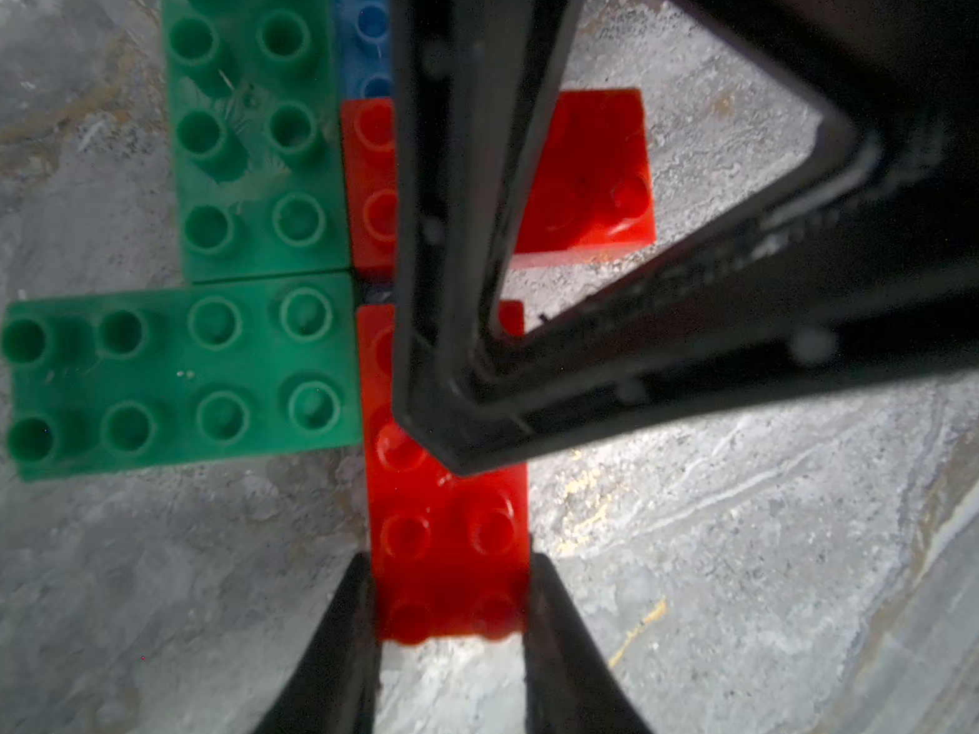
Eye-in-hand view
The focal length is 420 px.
If this image had been mistakenly mirrored left-to-right, on which side of the red brick @ [450, 521] would the green brick @ [262, 131] appear, left or right? Answer: right
With pixel rows counted downward from the top edge, which has the larger row number, the green brick @ [262, 131] or the red brick @ [450, 521]? Answer: the red brick
If this photo were mirrored by mistake, on which side of the green brick @ [262, 131] would the red brick @ [450, 521] appear, left or right? Answer: left
